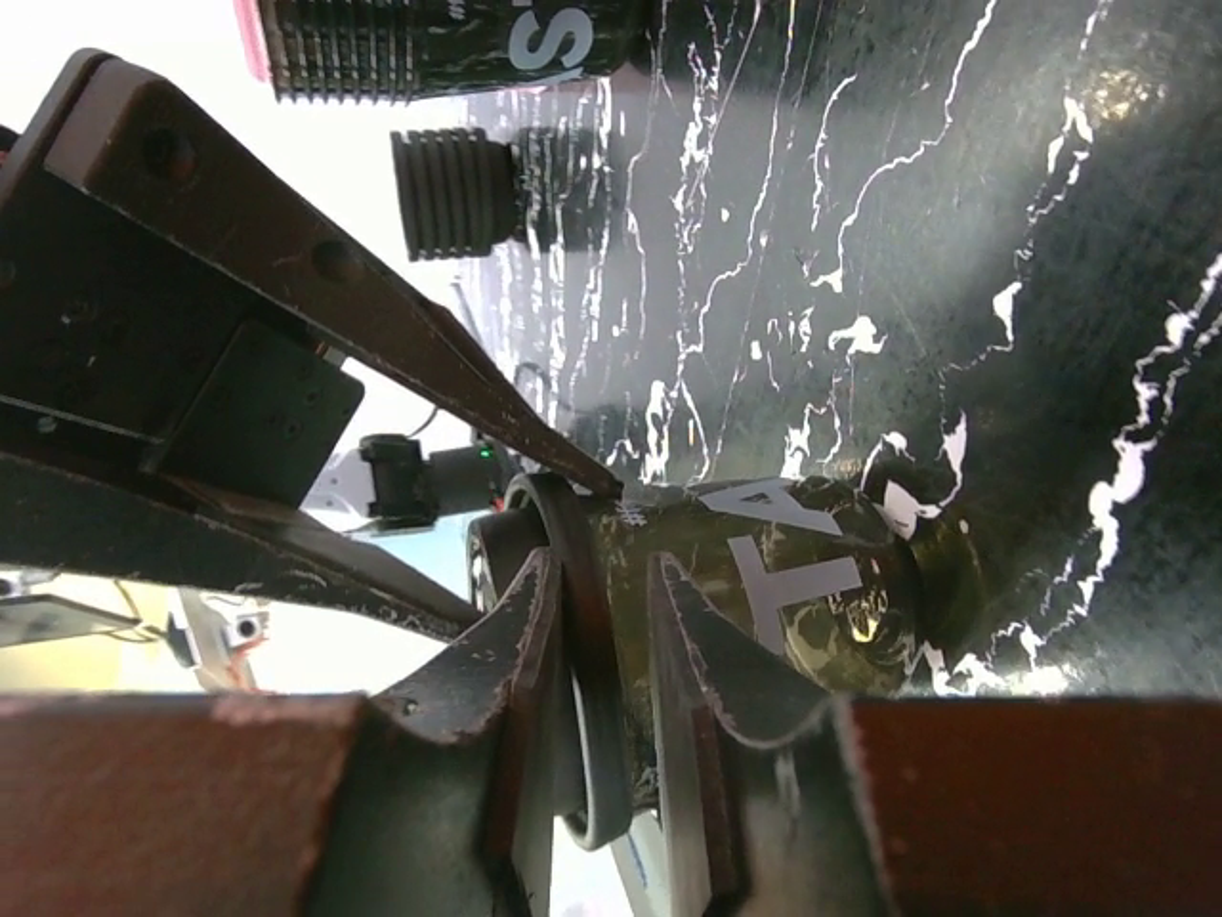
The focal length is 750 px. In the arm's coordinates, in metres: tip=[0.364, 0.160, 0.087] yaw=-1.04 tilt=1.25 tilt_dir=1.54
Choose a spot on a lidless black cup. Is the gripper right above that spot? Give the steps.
Lidless black cup: at (319, 48)
Going straight down, the gripper lands at: (609, 564)
Gap right in the picture ≈ -0.166 m
Gap up in the picture ≈ 0.117 m
Picture right, in the arm's axes = (cos(yaw), sin(yaw)) = (cos(-1.04), sin(-1.04)) = (0.506, -0.862)
Picture up, in the arm's axes = (-sin(yaw), cos(yaw)) = (0.862, 0.506)
Move = gap right × picture right + gap up × picture up = -0.166 × (0.506, -0.862) + 0.117 × (0.862, 0.506) = (0.017, 0.202) m
Goal = tip + move = (0.364, 0.160) + (0.017, 0.202) = (0.381, 0.362) m
Distance to move = √(0.017² + 0.202²) = 0.203 m
Lined up (within 0.02 m)? 0.203 ≥ 0.02, so no
